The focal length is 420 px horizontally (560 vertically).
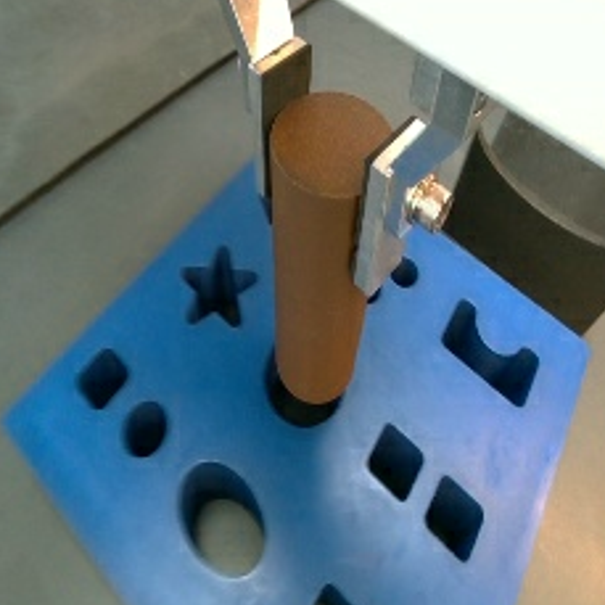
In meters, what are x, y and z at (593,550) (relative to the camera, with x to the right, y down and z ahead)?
(0.169, 0.108, 0.240)

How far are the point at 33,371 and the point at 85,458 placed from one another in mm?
105

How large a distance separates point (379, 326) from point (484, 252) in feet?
0.448

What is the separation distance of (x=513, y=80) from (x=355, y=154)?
0.062 metres

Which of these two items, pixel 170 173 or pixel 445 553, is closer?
pixel 445 553

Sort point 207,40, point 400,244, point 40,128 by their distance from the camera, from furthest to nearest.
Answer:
point 207,40 → point 40,128 → point 400,244

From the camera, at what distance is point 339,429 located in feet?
0.692

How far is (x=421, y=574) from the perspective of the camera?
18.4 cm

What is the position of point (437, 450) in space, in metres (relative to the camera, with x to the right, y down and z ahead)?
(0.068, 0.056, 0.209)

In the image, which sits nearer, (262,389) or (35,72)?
(262,389)

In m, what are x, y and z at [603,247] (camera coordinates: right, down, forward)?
(0.191, -0.026, 0.261)

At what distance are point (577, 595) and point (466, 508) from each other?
0.281ft

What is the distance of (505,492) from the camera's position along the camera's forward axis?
7.95 inches

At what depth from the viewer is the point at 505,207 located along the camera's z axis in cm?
29.4

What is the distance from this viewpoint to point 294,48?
0.444ft

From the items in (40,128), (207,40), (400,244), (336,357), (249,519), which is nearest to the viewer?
(400,244)

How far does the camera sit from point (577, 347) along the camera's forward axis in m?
0.241

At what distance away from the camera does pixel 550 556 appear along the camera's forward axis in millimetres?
237

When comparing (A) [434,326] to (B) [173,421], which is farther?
(A) [434,326]

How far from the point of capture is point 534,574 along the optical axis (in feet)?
0.761

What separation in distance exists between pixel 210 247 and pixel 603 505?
26.8 centimetres

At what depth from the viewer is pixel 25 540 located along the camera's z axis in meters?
0.226

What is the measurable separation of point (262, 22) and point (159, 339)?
143 mm
